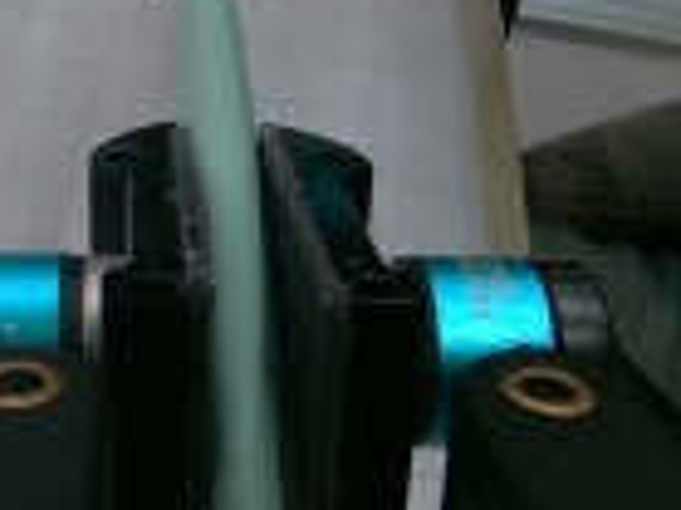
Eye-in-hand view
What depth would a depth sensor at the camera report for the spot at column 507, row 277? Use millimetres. 88 mm from the camera.
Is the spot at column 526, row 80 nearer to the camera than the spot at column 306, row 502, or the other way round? The spot at column 306, row 502 is closer to the camera.
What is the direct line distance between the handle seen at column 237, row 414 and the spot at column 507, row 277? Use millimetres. approx 24 mm
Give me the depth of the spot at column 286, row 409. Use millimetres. The camera is 88 mm from the spot at column 286, row 409.
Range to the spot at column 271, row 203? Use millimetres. 98 mm from the camera.
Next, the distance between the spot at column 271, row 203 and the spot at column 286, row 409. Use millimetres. Roughly 20 mm.
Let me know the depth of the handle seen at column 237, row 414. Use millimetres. About 85 mm.
